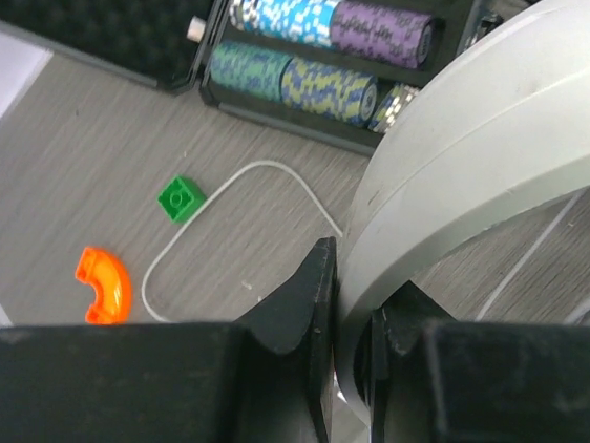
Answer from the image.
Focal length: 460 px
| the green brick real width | 38 millimetres |
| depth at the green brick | 418 millimetres |
